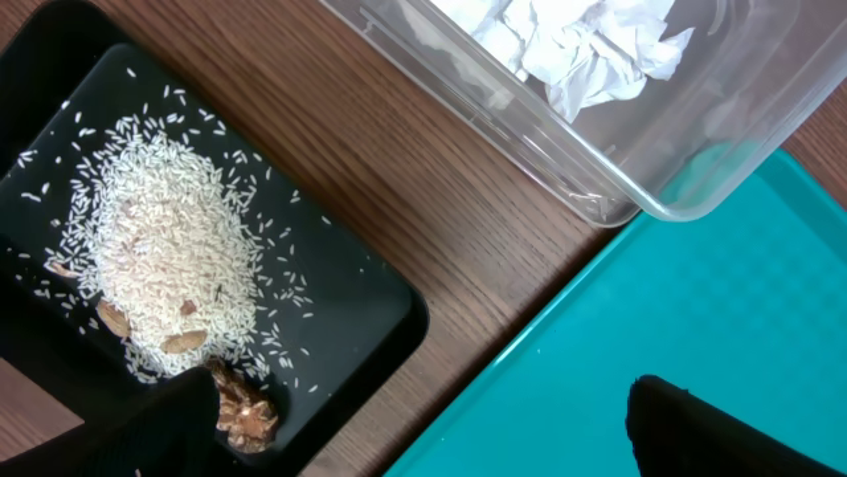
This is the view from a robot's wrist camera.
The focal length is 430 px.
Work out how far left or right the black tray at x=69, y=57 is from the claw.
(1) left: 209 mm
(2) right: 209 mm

(1) left: 209 mm

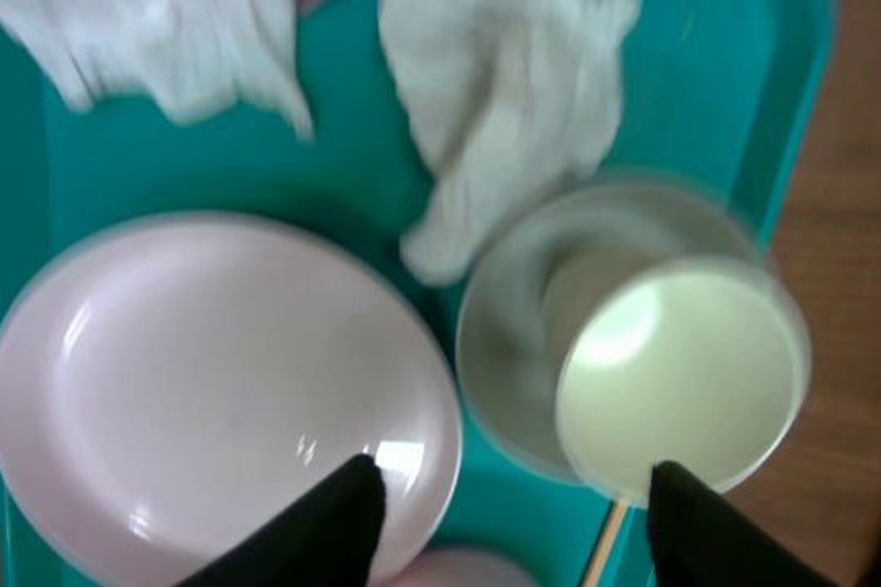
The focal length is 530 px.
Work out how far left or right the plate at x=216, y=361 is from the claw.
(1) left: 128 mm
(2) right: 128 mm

(1) left: 128 mm

